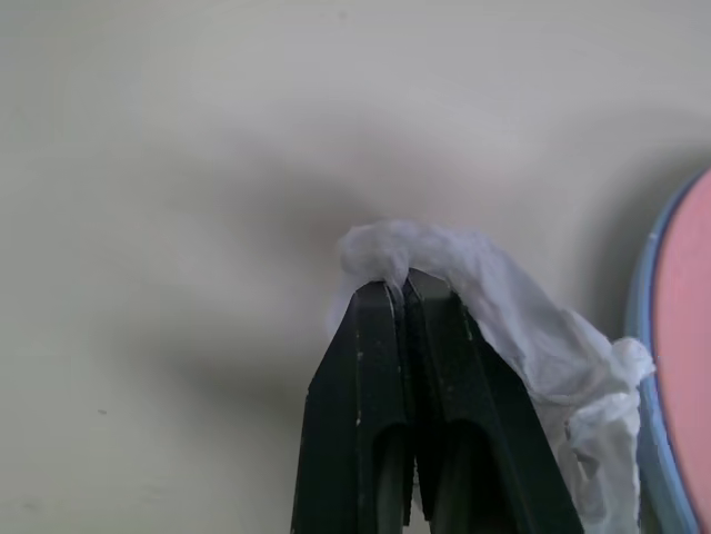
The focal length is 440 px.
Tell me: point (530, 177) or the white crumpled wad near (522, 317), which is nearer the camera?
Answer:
The white crumpled wad near (522, 317), by the look of it.
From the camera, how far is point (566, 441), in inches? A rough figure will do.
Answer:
Roughly 3 in.
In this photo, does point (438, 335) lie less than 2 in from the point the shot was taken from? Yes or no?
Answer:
no
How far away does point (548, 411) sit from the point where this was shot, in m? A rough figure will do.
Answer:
The camera is 0.07 m from point (548, 411).
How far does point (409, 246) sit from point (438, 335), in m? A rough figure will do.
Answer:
0.03 m
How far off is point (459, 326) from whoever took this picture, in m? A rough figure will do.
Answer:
0.07 m from the camera.
